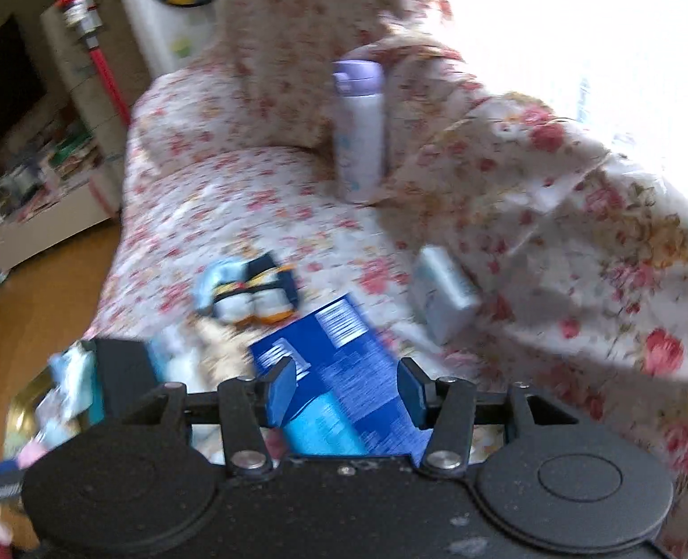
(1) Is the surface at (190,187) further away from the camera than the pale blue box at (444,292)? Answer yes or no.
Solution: Yes.
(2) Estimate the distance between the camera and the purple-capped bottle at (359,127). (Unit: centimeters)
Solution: About 36.1 centimetres.
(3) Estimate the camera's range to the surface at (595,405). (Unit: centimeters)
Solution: Looks like 12.7 centimetres.
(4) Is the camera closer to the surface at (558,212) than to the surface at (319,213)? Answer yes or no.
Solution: Yes.
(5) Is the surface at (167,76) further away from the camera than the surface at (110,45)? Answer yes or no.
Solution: No.
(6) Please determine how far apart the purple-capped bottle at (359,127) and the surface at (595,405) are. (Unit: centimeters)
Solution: It comes to 35.5 centimetres.
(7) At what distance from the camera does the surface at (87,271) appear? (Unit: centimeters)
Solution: I'd say 117.2 centimetres.
